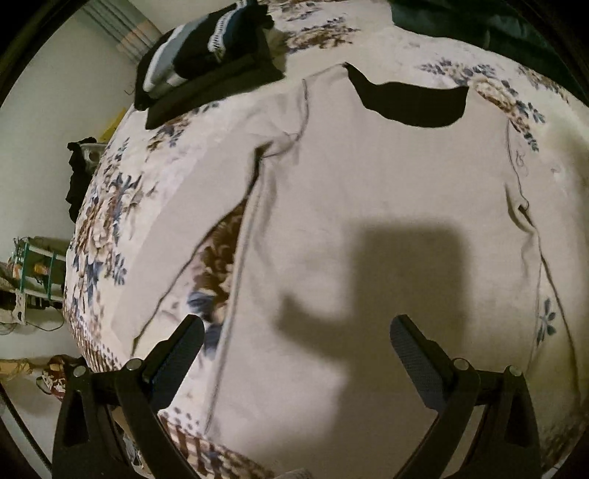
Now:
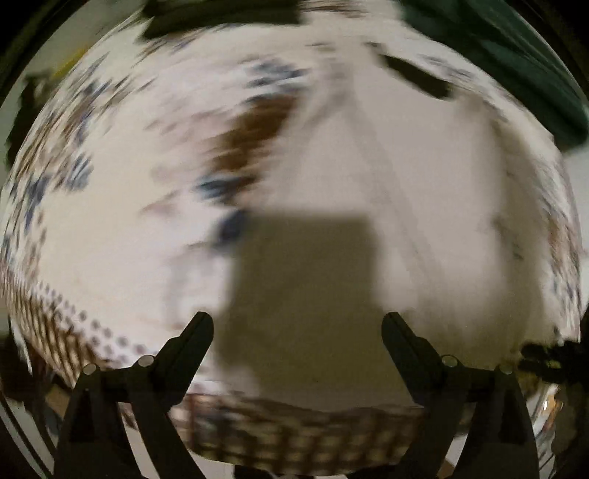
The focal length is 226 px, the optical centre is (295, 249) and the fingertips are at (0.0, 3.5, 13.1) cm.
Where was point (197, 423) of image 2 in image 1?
[202, 456]
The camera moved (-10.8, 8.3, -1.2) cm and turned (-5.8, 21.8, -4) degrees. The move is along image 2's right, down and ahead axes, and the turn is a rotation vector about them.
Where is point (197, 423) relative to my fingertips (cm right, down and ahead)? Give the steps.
In image 1: (202, 456)
Lens distortion: too large to triangulate
Depth by eye ≈ 15.4 cm
Right of the camera ≈ -9.5 cm
Down from the camera ≈ 16.7 cm
From the fingertips = (right, down, depth) - fingertips = (-9.5, 16.7, 15.4) - (0.0, 3.5, 13.1) = (-9.5, 13.2, 2.3) cm
Would closing now pinch that exact spot? no
